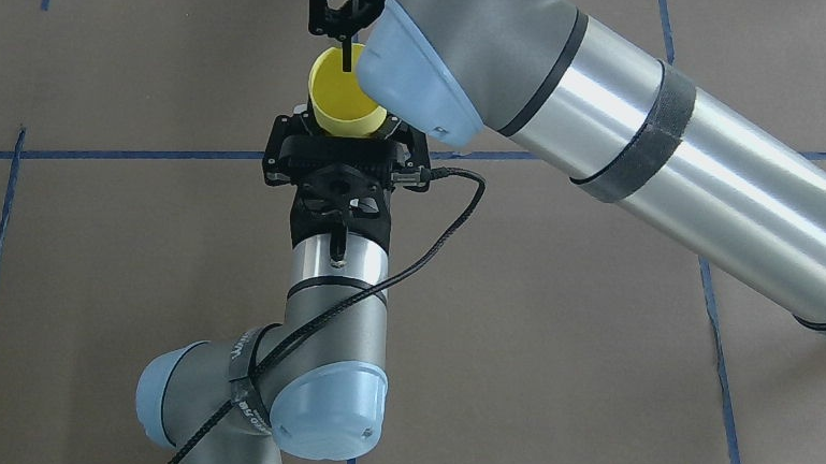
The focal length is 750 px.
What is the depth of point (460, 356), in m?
0.815
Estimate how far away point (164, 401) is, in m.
0.552
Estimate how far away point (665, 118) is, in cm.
37.6
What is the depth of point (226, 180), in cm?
88.8
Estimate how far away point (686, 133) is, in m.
0.379
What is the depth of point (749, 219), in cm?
39.1
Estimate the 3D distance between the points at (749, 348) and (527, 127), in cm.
57.1
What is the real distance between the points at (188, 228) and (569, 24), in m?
0.587
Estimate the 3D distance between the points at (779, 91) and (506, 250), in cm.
41.1
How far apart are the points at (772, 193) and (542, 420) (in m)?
0.455
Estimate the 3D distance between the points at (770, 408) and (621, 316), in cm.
17.8
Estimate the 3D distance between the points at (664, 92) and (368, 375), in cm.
25.4
